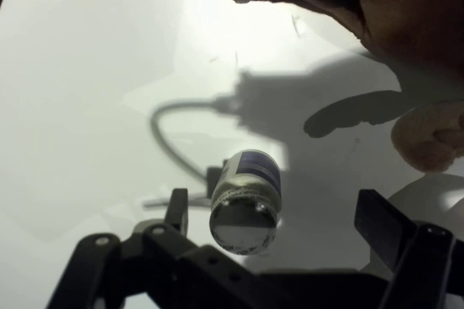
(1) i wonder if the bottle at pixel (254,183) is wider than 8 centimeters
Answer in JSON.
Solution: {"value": false}
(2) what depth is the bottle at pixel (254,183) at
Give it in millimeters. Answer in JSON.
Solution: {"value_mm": 199}
